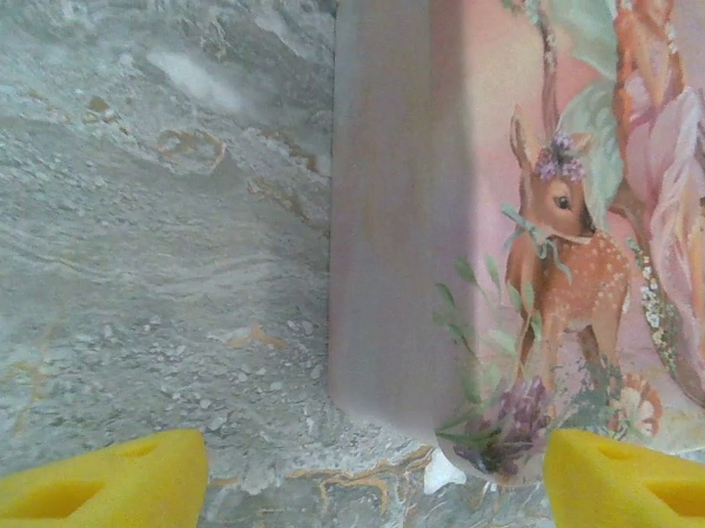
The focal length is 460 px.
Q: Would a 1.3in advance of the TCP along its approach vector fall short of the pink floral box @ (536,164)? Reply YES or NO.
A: YES
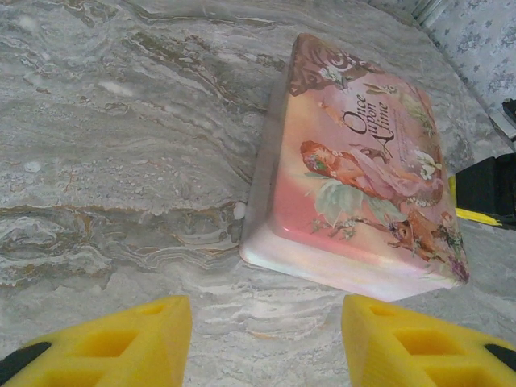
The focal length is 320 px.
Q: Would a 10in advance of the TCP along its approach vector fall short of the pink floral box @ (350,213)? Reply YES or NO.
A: NO
